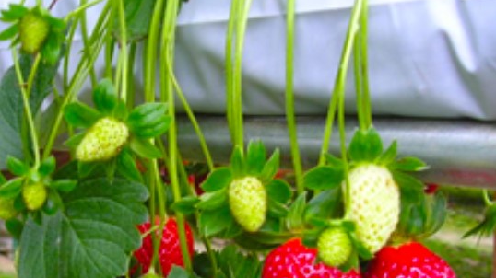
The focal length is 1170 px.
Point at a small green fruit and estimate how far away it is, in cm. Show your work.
Pixel: (248, 202)
Endpoints: (242, 177), (253, 232)
Size in pixels = √((253 − 242)² + (232 − 177)²) = 56 px
Real size ≈ 2.4 cm
Distance = focal length × real size ÷ size in pixels = 1170 × 2.4 ÷ 56 = 50.1 cm
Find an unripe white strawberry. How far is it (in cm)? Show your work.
Pixel: (372, 204)
Endpoints: (370, 164), (375, 253)
Size in pixels = √((375 − 370)² + (253 − 164)²) = 89 px
Real size ≈ 3.6 cm
Distance = focal length × real size ÷ size in pixels = 1170 × 3.6 ÷ 89 = 47.3 cm
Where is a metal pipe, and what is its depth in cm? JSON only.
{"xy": [413, 137], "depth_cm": 51.7}
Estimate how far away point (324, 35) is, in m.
0.54
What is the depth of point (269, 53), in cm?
57.5
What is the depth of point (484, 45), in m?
0.48
